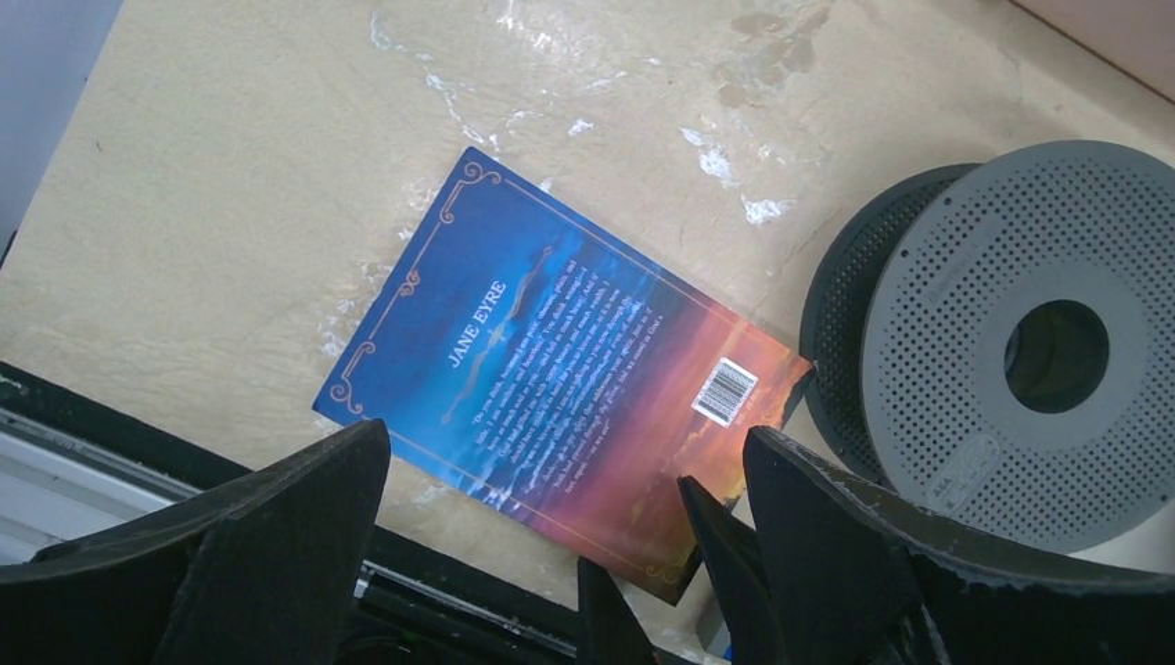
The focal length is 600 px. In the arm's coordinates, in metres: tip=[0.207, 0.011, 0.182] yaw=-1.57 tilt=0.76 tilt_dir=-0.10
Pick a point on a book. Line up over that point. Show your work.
Book: at (564, 381)
Where the gripper would land: (549, 359)
Error right in the picture ≈ 0.007 m
Error up in the picture ≈ -0.011 m
Picture right, in the arm's axes = (cos(yaw), sin(yaw)) = (cos(-1.57), sin(-1.57)) = (0.001, -1.000)
Picture up, in the arm's axes = (-sin(yaw), cos(yaw)) = (1.000, 0.001)
Move = error right · picture right + error up · picture up = 0.007 · (0.001, -1.000) + (-0.011) · (1.000, 0.001) = (-0.011, -0.007) m
New position = tip + move = (0.207, 0.011) + (-0.011, -0.007) = (0.196, 0.004) m
Length of the move = √((-0.011)² + (-0.007)²) = 0.013 m
Lined up before moving (within 0.02 m)? 0.013 < 0.02, so yes
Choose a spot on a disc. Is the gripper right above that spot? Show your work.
Disc: at (1059, 270)
Where the gripper would land: (549, 359)
Error right in the picture ≈ 0.236 m
Error up in the picture ≈ 0.045 m
Picture right, in the arm's axes = (cos(yaw), sin(yaw)) = (cos(-1.57), sin(-1.57)) = (0.001, -1.000)
Picture up, in the arm's axes = (-sin(yaw), cos(yaw)) = (1.000, 0.001)
Move = error right · picture right + error up · picture up = 0.236 · (0.001, -1.000) + 0.045 · (1.000, 0.001) = (0.045, -0.236) m
New position = tip + move = (0.207, 0.011) + (0.045, -0.236) = (0.252, -0.225) m
Length of the move = √(0.045² + (-0.236)²) = 0.240 m
Lined up (within 0.02 m)? 0.240 ≥ 0.02, so no
